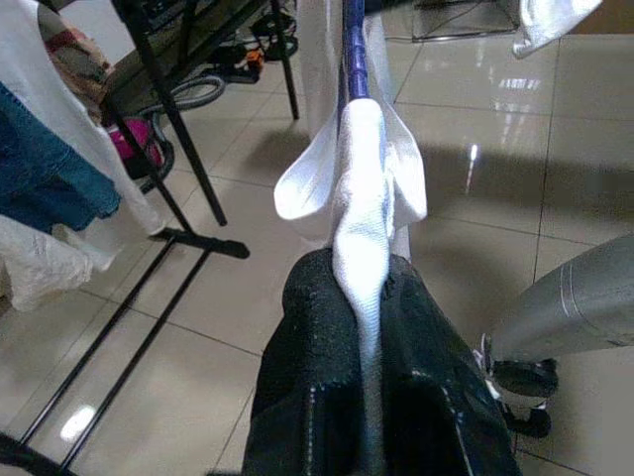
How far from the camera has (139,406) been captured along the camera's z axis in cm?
91.5

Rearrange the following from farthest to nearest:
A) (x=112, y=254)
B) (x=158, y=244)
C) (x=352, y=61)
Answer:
(x=158, y=244)
(x=112, y=254)
(x=352, y=61)

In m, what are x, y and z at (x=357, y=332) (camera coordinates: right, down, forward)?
(0.006, 0.014, 0.066)

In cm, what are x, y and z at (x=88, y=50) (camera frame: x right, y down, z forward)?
(-37.9, -31.9, 64.8)

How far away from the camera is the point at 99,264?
0.862m

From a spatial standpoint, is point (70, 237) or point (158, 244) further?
point (158, 244)

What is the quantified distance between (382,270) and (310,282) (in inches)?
0.53

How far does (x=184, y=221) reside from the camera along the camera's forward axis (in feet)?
3.650

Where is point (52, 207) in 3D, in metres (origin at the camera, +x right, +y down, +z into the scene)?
(-0.481, -0.067, 0.715)

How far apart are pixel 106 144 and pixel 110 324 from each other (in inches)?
20.25

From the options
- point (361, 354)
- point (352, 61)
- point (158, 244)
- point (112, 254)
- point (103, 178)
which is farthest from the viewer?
point (158, 244)

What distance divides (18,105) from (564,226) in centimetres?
120.4

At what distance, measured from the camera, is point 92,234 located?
0.822 meters

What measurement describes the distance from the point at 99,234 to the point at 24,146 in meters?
0.246

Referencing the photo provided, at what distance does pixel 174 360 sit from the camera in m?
0.969

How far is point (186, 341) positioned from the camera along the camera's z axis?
3.259 ft

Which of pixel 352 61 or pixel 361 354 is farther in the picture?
pixel 352 61

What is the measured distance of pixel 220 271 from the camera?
111.4 centimetres

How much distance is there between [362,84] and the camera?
102mm

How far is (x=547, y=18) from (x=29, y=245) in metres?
0.816

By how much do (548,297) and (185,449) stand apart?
2.511 ft

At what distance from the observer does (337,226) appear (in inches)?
3.04

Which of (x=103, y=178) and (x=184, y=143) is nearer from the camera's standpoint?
(x=103, y=178)
